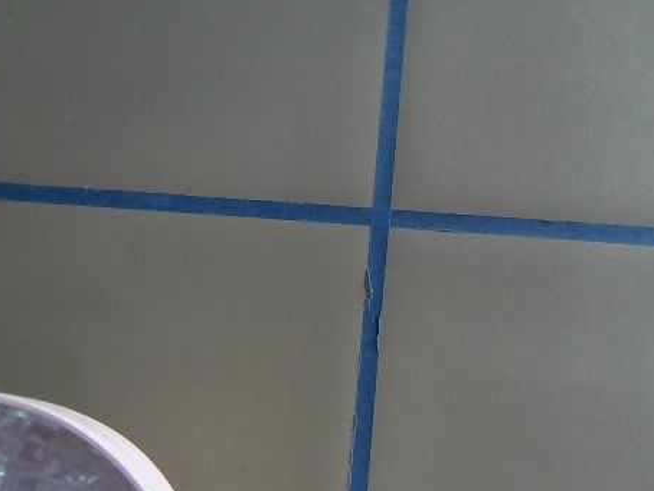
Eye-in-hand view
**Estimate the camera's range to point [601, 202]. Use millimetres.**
351 mm.

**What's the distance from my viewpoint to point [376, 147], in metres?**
0.367 m.

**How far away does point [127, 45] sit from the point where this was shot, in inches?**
15.3 in.

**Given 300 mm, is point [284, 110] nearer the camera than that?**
No.

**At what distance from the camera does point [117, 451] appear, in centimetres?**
27.1 cm.

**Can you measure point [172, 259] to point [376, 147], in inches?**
5.0 in.

